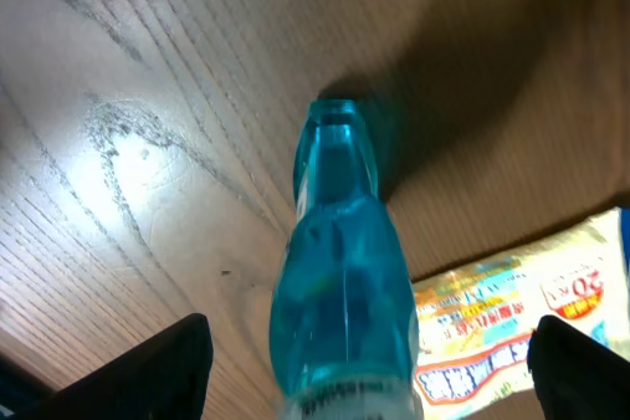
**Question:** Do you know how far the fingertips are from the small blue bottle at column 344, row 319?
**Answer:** I'd put it at 7 millimetres.

